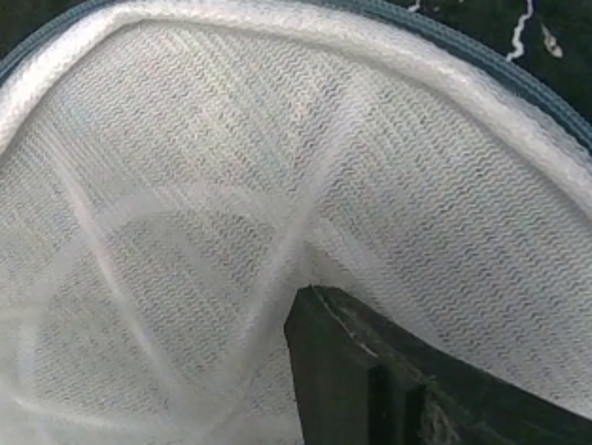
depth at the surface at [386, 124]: 139 millimeters.
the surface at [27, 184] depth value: 160 millimeters.
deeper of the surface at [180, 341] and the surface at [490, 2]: The surface at [180, 341].
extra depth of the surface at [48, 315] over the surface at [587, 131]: 32 millimeters.
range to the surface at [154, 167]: 152 millimeters.
